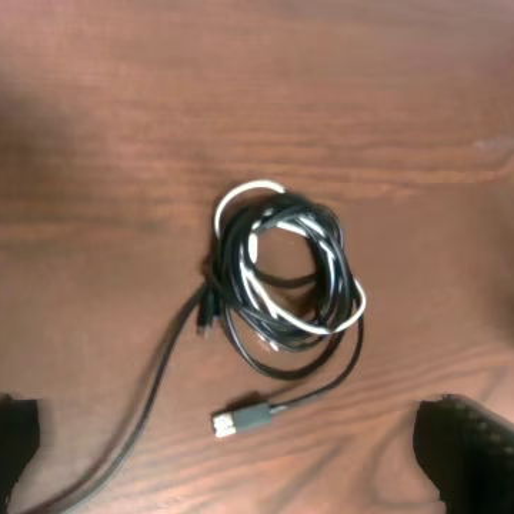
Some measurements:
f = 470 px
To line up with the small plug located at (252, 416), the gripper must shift right.
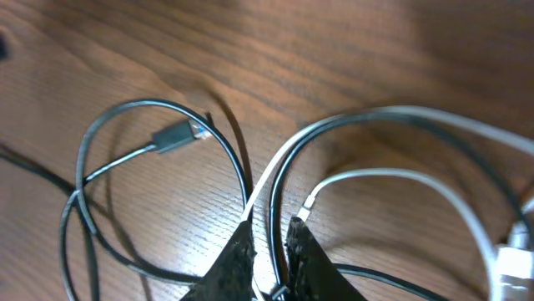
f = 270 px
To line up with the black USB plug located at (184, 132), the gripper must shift left.
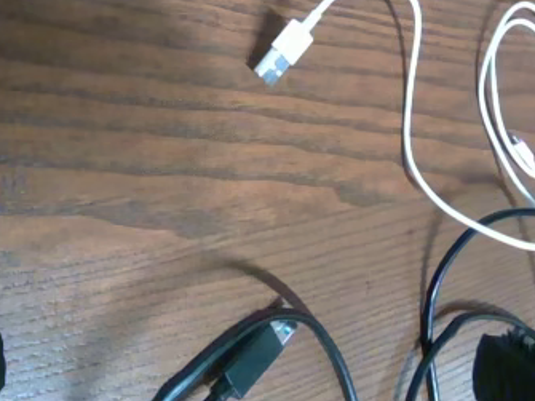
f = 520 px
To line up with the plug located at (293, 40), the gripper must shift right.
